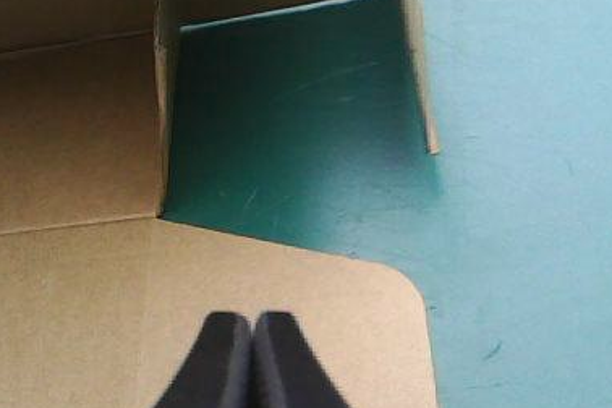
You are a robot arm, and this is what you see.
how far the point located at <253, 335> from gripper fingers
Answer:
It's 1.5 cm.
